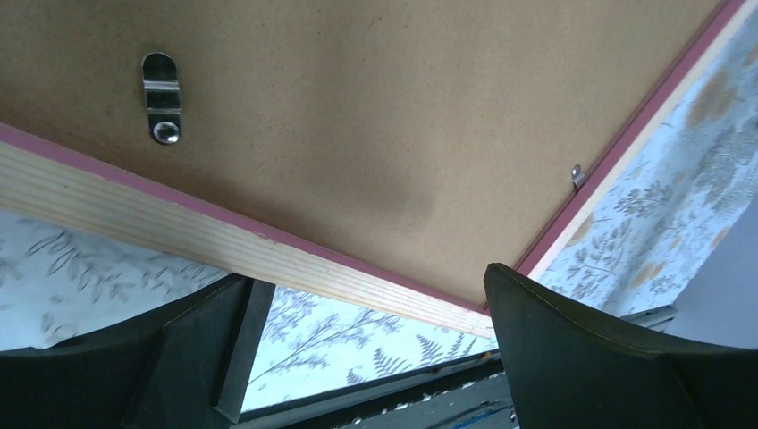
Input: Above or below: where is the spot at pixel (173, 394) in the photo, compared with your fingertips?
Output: In the photo, the spot at pixel (173, 394) is below the fingertips.
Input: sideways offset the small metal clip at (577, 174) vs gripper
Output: From here, 11.6 centimeters to the right.
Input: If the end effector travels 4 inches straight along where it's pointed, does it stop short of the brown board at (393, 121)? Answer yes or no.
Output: No
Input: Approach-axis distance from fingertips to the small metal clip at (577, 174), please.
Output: Still 8.1 centimeters.
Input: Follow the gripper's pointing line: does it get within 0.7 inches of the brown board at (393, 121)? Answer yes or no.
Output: No
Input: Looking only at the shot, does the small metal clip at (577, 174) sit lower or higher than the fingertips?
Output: The small metal clip at (577, 174) is higher in the shot.
